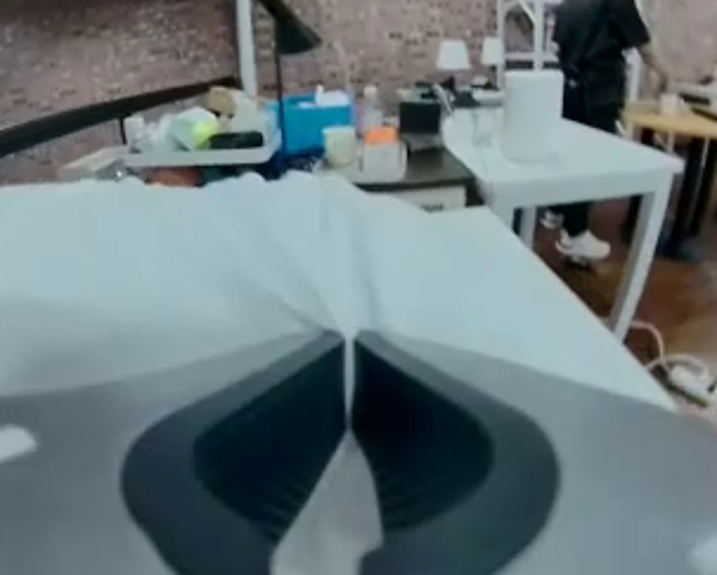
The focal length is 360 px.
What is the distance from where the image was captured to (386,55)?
7.866ft

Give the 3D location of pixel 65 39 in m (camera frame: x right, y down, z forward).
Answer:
(-2.766, -2.029, 2.124)

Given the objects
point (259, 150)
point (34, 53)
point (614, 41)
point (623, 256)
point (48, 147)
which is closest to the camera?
point (259, 150)

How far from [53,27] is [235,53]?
193.2cm

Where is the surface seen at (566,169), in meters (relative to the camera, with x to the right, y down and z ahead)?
(0.512, -0.257, 0.765)

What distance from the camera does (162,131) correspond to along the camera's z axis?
754 mm

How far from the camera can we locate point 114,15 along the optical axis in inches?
81.18

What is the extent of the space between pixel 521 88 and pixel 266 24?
95.60 inches

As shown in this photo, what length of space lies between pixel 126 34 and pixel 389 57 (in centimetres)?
233.9

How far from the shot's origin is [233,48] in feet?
7.617

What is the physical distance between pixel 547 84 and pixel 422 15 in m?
2.181

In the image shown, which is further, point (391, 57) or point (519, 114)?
point (391, 57)

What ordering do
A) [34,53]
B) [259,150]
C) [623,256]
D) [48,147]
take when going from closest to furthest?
[259,150] → [623,256] → [34,53] → [48,147]

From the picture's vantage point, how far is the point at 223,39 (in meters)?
2.272

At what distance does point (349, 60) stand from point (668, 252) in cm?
260.2

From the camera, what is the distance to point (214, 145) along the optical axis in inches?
30.72

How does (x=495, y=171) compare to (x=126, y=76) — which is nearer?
(x=495, y=171)

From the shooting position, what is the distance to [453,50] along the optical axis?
70.35 inches

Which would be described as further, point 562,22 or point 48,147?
point 48,147

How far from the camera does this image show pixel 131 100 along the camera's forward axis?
4.053ft

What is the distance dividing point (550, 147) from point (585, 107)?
87.4cm

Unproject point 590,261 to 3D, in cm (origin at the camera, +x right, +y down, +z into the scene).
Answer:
(119.4, -6.8, 170.0)

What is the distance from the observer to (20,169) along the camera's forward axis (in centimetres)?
281.9
